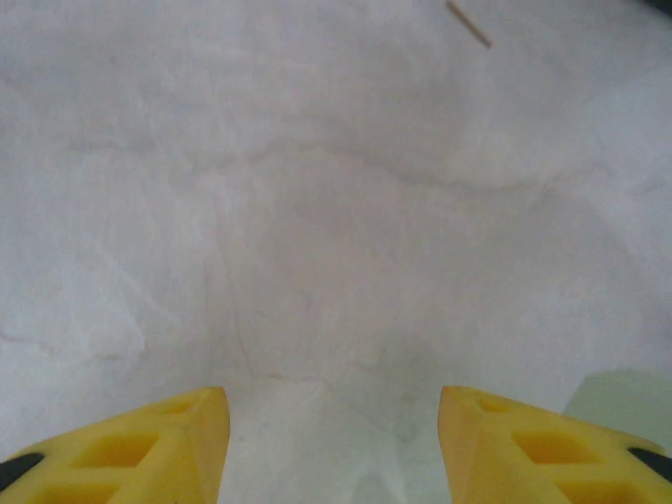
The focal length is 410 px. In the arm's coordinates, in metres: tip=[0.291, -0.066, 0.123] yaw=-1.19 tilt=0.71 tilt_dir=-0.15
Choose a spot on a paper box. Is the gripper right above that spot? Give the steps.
Paper box: pixel (625, 394)
Where the gripper would land: (241, 360)
Gap right in the picture ≈ 0.259 m
Gap up in the picture ≈ -0.036 m
Picture right, in the arm's axes = (cos(yaw), sin(yaw)) = (cos(-1.19), sin(-1.19)) = (0.372, -0.928)
Picture up, in the arm's axes = (-sin(yaw), cos(yaw)) = (0.928, 0.372)
Move = gap right × picture right + gap up × picture up = 0.259 × (0.372, -0.928) + (-0.036) × (0.928, 0.372) = (0.063, -0.254) m
New position = tip + move = (0.291, -0.066) + (0.063, -0.254) = (0.354, -0.320) m
Length of the move = √(0.063² + (-0.254)²) = 0.262 m
Lined up (within 0.02 m)? 0.262 ≥ 0.02, so no
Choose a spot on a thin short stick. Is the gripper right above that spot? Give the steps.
Thin short stick: pixel (467, 23)
Where the gripper would land: (241, 360)
Gap right in the picture ≈ 0.135 m
Gap up in the picture ≈ 0.201 m
Picture right, in the arm's axes = (cos(yaw), sin(yaw)) = (cos(-1.19), sin(-1.19)) = (0.372, -0.928)
Picture up, in the arm's axes = (-sin(yaw), cos(yaw)) = (0.928, 0.372)
Move = gap right × picture right + gap up × picture up = 0.135 × (0.372, -0.928) + 0.201 × (0.928, 0.372) = (0.237, -0.051) m
New position = tip + move = (0.291, -0.066) + (0.237, -0.051) = (0.528, -0.117) m
Length of the move = √(0.237² + (-0.051)²) = 0.242 m
Lined up (within 0.02 m)? 0.242 ≥ 0.02, so no
